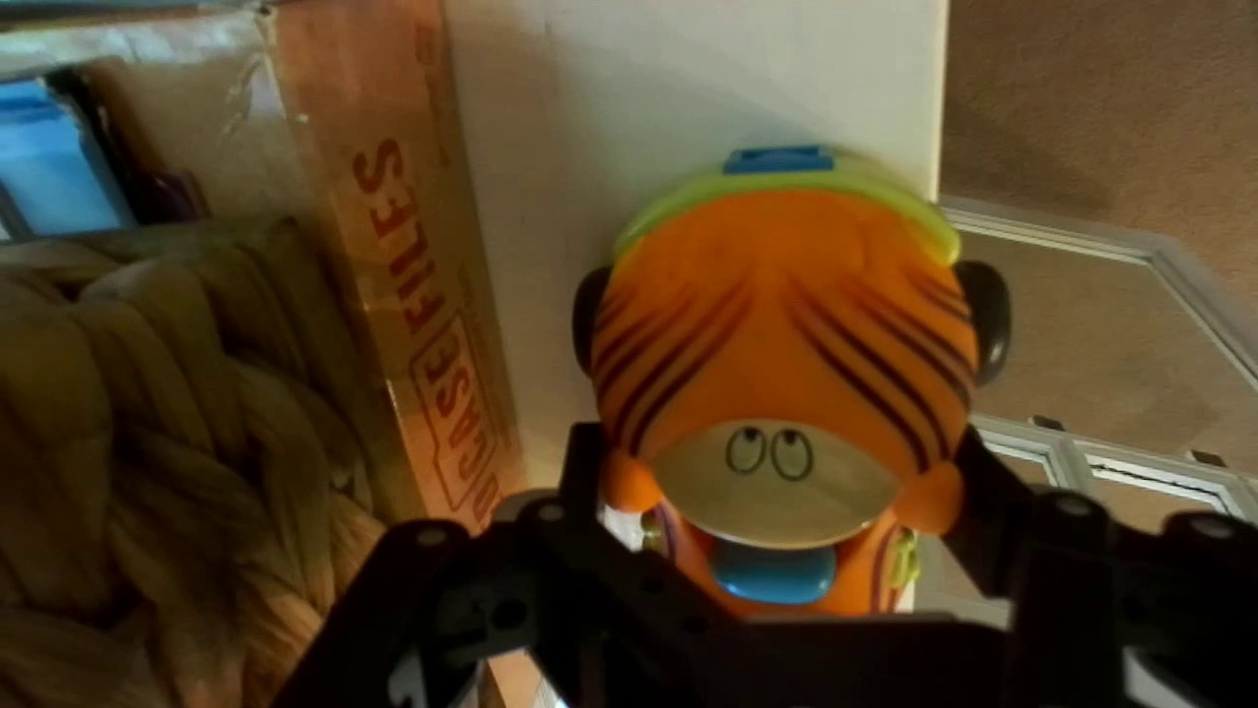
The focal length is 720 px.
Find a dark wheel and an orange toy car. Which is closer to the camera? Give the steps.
Dark wheel: at (985, 286), depth ~ 15.5 cm
Orange toy car: at (792, 330), depth ~ 13.1 cm
Comparison: 13.1 < 15.5
Closer to the camera: orange toy car
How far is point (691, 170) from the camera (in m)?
0.168
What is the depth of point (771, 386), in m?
0.132
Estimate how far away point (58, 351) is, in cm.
9.0
